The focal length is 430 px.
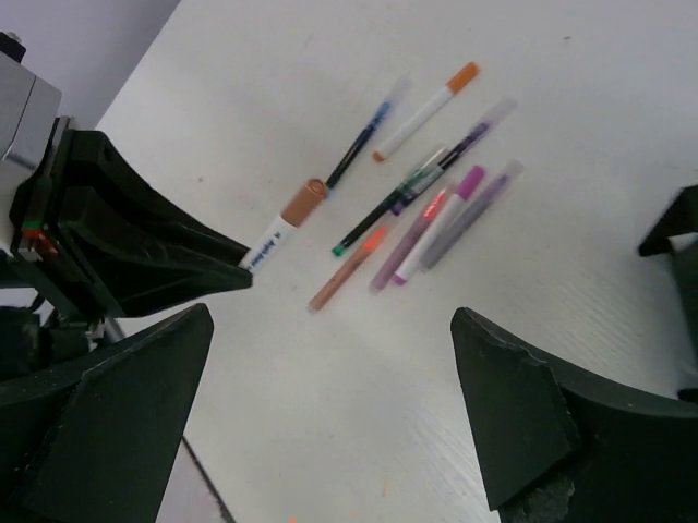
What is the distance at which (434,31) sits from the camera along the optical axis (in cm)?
41.5

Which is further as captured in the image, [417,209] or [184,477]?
[184,477]

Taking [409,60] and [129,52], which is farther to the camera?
[129,52]

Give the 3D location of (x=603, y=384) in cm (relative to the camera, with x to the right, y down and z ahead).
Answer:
(5.0, 2.3, 8.3)

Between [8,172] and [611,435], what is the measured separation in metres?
0.20

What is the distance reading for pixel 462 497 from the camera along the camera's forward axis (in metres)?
0.33

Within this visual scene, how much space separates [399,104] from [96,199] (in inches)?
12.05

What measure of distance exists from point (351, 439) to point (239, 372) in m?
0.14

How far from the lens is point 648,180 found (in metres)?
0.31

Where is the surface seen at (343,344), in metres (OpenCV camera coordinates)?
(-0.006, 0.071, 0.397)

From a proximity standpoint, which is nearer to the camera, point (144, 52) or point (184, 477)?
point (184, 477)

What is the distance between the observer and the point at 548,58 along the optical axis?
0.36 meters

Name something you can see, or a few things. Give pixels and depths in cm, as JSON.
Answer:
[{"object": "held marker", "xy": [281, 221], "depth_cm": 22.7}]

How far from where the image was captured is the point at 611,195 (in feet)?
1.05

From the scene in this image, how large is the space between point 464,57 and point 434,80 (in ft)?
0.11

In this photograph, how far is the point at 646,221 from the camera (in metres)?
0.31

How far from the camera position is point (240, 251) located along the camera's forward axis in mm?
273

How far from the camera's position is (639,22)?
335 millimetres
